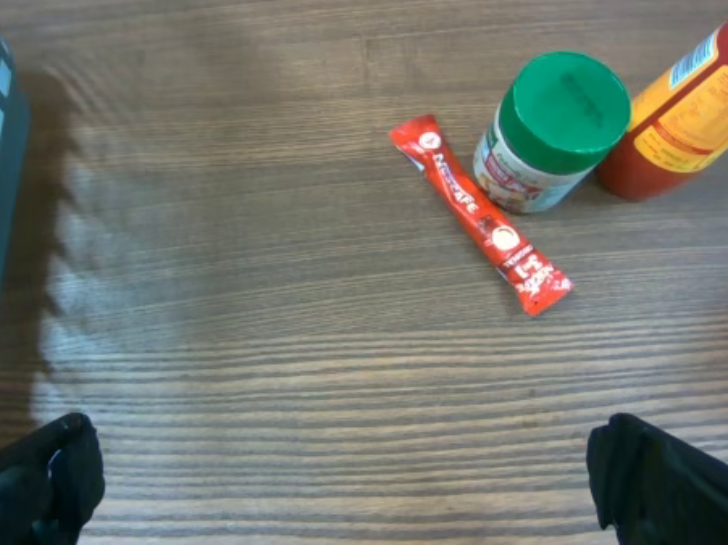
- what sideways move puts the gripper in line with the green cap at [565, 110]? Tell me briefly.
- 11.5 cm to the right, roughly.
- remaining end effector advance to the bottle at [715, 94]? Tell me briefly.
- 20.8 cm in the pointing direction.
- distance camera the green cap at [565, 110]
Answer in a sentence.
- The camera is 28.1 cm from the green cap at [565, 110].
- What lateral offset do the fingertips have to make up to be aligned with the bottle at [715, 94]? Tell me briefly.
- 18.8 cm to the right or so.
- From the gripper's perspective, how far above or below its aim is the bottle at [715, 94]? Tell me briefly.
- Should be 2.9 cm up.
